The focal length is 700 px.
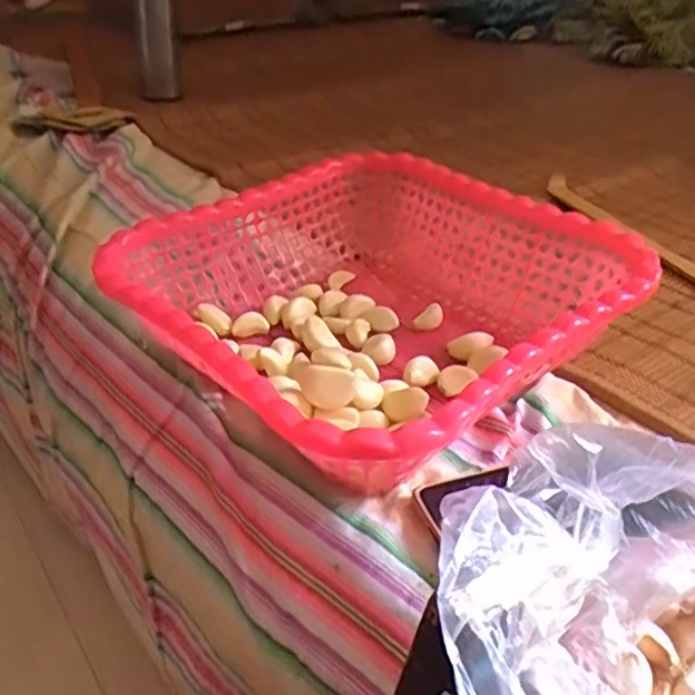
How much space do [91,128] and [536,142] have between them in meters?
0.56

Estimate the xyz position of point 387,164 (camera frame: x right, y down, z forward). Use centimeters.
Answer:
(3.5, -16.1, 61.8)

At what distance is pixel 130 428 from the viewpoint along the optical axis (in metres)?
0.49

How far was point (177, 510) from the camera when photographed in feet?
1.47

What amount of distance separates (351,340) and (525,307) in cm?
13.8

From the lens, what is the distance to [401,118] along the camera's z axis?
933 mm

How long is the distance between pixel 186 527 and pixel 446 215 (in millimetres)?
327

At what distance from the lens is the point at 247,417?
0.47 meters

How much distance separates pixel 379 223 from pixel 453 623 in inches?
17.77

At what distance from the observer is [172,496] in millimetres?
457

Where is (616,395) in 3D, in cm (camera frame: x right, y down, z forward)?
(18.5, 3.3, 48.3)

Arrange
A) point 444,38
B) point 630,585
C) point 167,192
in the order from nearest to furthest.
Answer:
1. point 630,585
2. point 167,192
3. point 444,38

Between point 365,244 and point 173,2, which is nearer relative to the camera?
point 365,244

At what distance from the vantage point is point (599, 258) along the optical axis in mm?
512

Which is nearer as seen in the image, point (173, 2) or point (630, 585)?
point (630, 585)

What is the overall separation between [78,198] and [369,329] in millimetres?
308

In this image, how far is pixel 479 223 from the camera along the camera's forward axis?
575 millimetres

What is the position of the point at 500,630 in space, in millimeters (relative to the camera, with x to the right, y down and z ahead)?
(53, 98, 243)

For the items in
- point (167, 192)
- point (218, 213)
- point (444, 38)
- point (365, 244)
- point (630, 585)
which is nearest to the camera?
point (630, 585)

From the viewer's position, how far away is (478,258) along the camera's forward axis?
576 millimetres

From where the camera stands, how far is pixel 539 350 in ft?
1.29

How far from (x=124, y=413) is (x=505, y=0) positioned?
1.25m
